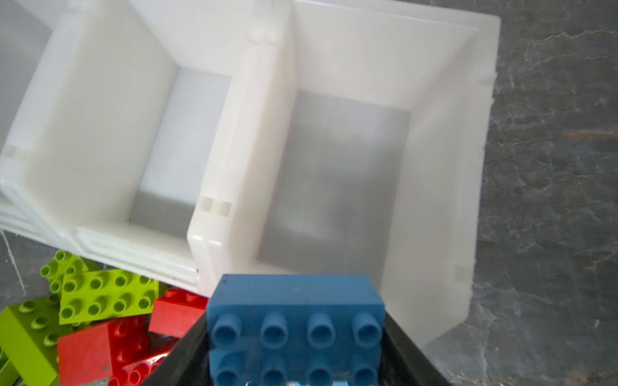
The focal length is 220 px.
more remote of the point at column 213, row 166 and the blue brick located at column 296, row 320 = point at column 213, row 166
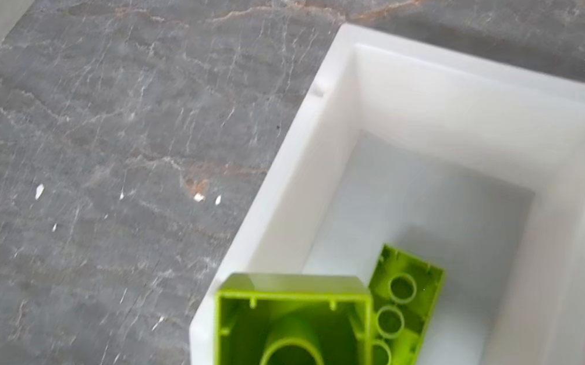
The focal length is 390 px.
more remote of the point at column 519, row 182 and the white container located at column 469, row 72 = point at column 519, row 182
